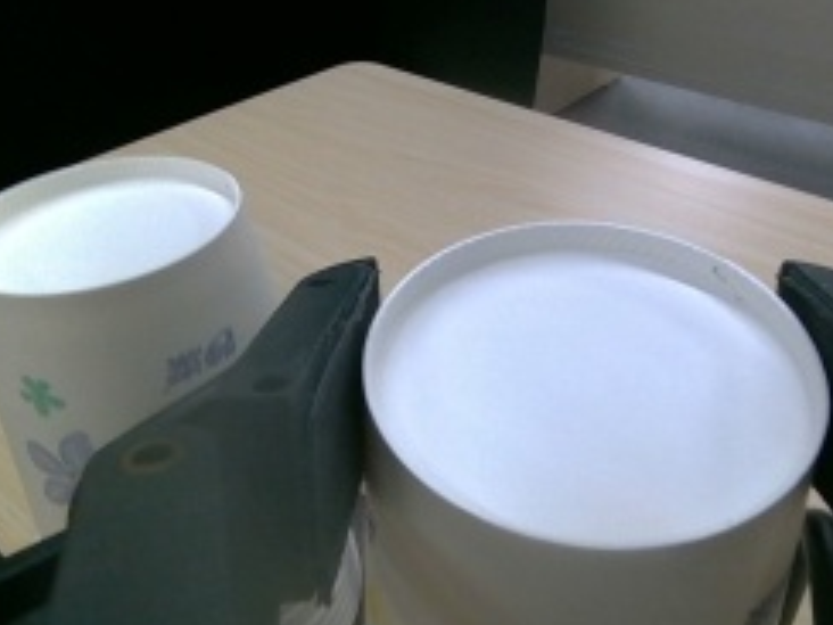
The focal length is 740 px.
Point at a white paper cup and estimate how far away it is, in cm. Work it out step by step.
Location: (599, 391)
Edge pixels: (375, 448), (815, 457)
Size in the image = √((815 - 375)² + (457 - 448)²) = 440 px
Actual size ≈ 4.5 cm
Distance = focal length · actual size / size in the image = 740 · 4.5 / 440 = 7.6 cm
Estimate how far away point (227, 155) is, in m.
0.485
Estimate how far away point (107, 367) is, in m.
0.130
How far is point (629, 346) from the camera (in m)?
0.088
